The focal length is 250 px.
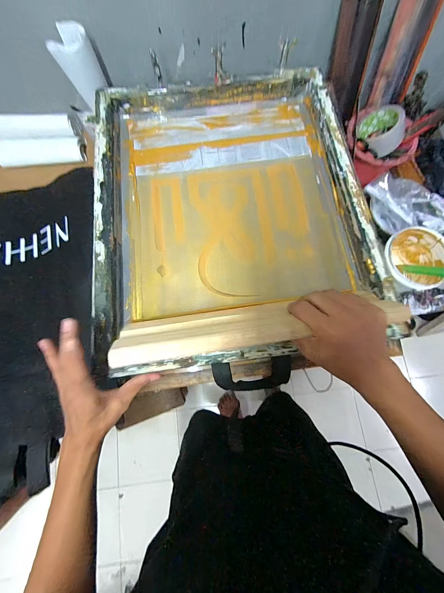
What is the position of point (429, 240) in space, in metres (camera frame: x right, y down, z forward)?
(0.439, -0.117, 0.537)

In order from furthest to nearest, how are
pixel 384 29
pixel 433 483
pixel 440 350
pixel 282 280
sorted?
pixel 440 350
pixel 384 29
pixel 282 280
pixel 433 483

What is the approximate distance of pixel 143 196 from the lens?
1.579 ft

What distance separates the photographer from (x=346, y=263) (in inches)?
17.19

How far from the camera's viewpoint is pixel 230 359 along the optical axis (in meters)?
0.358

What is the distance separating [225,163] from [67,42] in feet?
1.285

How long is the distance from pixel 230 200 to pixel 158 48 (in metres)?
0.411

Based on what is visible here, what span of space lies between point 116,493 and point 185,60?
5.530 ft

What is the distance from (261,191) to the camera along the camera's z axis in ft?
1.575

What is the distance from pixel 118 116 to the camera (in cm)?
52.8

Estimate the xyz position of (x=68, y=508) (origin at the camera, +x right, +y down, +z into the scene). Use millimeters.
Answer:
(-188, 260, 312)

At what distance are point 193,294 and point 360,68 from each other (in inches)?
25.49

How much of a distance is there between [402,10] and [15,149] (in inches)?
39.14

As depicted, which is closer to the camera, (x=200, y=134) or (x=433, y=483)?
(x=433, y=483)

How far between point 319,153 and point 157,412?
1.277 metres

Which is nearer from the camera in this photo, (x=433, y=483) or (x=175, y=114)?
(x=433, y=483)

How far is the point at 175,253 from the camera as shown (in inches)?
17.84

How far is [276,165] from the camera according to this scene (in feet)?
1.648

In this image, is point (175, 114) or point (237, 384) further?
point (175, 114)

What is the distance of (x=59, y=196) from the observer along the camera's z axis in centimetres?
63.4

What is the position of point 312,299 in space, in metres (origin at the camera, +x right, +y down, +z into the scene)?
(0.106, 0.004, 0.299)

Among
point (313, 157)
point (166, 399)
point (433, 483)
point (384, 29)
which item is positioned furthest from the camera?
point (166, 399)

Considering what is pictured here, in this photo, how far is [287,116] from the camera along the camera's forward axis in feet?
1.762
